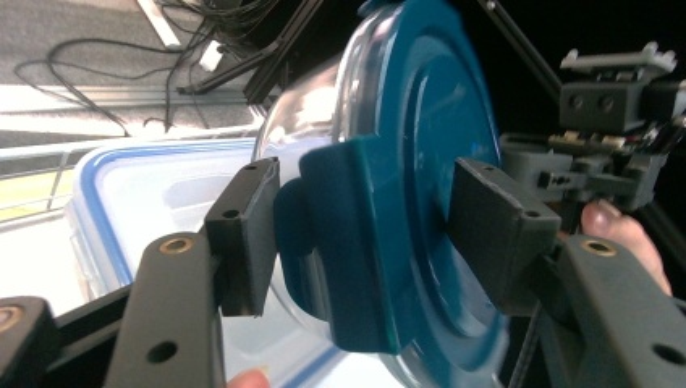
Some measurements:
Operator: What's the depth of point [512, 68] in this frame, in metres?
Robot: 1.033 metres
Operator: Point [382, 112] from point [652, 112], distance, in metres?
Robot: 0.210 metres
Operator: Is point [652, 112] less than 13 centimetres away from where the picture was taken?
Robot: no
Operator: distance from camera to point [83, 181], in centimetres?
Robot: 12.8 centimetres
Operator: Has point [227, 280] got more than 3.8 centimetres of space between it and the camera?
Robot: yes
